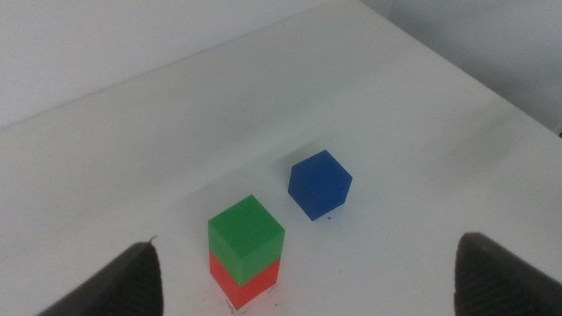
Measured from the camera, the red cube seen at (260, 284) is forty-eight centimetres away.
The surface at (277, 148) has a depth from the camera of sixty-two centimetres.
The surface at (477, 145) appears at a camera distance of sixty-five centimetres.
